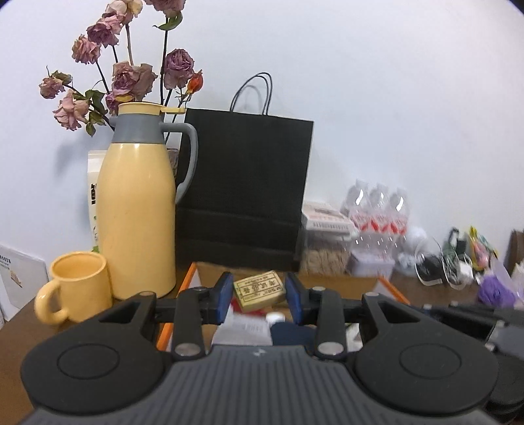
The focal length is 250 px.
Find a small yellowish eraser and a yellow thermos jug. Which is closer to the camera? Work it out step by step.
Small yellowish eraser: at (259, 291), depth ≈ 14.1 cm
Yellow thermos jug: at (137, 194), depth ≈ 31.5 cm
Comparison: 14.1 < 31.5
Closer to the camera: small yellowish eraser
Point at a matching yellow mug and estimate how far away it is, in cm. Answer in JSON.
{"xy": [88, 294], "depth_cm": 26.3}
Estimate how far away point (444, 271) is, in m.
0.550
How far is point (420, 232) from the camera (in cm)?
56.3
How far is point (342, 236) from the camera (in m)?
0.456
